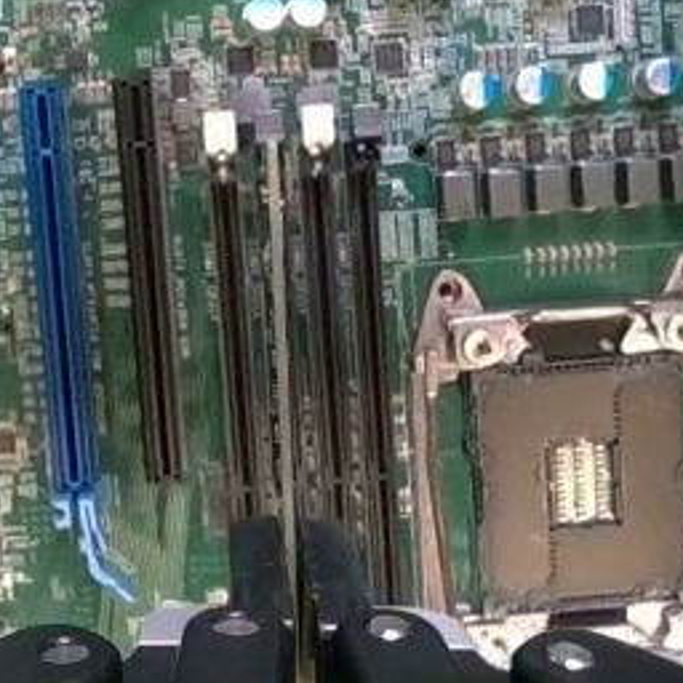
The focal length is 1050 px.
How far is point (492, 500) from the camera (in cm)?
24.5
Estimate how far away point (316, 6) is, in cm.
22.9
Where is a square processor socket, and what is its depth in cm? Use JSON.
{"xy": [585, 444], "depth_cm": 24.4}
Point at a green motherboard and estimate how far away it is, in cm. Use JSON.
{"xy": [57, 326], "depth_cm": 23.7}
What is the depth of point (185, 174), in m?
0.24
